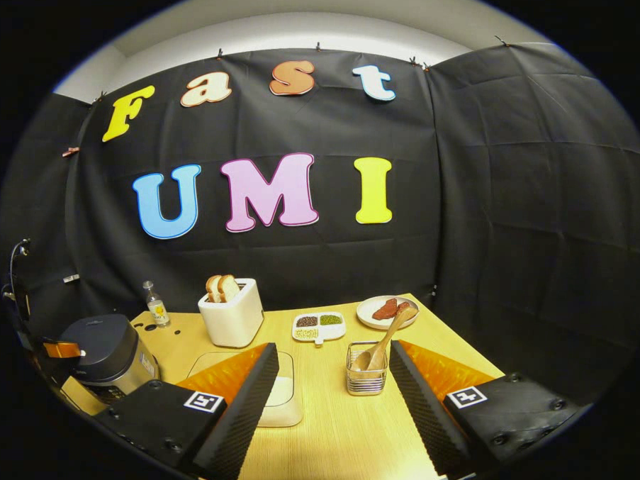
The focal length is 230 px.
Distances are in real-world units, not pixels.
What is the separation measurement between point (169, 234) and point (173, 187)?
20.9 cm

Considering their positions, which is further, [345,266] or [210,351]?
[345,266]

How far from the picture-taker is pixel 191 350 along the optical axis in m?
0.514

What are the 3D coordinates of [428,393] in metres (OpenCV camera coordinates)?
(0.045, 0.075, 0.067)

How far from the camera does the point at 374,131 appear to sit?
87.0cm

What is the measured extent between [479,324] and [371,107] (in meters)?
1.234

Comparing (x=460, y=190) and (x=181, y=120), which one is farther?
(x=460, y=190)

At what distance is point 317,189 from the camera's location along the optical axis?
85.5 cm

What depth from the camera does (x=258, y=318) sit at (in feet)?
2.218

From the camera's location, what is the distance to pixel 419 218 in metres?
0.964

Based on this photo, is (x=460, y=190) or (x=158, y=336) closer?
(x=158, y=336)

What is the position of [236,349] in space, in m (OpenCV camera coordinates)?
(-0.241, 0.346, 0.541)

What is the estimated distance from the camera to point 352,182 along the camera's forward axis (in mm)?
880

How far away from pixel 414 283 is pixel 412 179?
1.813 ft

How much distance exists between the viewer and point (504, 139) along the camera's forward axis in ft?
2.040

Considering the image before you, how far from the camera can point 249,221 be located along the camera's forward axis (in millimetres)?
819

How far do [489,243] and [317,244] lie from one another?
736 mm

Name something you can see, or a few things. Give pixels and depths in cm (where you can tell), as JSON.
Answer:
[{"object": "table", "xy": [336, 437]}, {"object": "chopstick holder", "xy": [366, 369], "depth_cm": 34.7}, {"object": "wooden spoon", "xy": [382, 342], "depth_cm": 36.7}]
